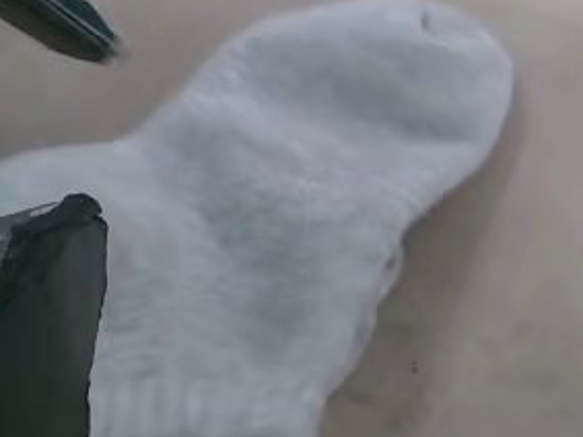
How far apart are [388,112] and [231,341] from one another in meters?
0.076

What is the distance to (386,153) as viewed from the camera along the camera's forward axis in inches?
7.59

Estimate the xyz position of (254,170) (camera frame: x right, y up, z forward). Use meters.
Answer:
(-0.009, 0.012, 0.189)

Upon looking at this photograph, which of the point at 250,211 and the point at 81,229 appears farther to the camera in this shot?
the point at 250,211

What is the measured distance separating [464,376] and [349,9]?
104mm

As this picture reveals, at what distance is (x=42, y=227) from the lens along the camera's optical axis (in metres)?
0.084

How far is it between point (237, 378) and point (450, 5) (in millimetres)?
151

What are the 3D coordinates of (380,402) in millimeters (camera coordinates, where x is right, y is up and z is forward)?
(18, -37, 169)

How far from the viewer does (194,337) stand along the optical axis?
0.528 feet

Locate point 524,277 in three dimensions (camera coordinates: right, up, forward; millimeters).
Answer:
(52, -13, 181)

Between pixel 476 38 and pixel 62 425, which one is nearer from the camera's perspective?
pixel 62 425

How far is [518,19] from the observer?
24.0 centimetres

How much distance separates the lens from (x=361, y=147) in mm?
192

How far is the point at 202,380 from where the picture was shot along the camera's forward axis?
0.506 ft

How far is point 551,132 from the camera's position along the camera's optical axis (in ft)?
0.677

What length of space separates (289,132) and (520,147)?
5.9cm

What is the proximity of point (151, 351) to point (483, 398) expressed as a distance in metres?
0.067

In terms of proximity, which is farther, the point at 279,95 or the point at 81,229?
the point at 279,95

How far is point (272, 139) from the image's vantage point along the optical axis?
0.639 ft

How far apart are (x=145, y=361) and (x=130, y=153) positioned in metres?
0.063

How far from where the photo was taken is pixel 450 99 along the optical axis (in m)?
0.203
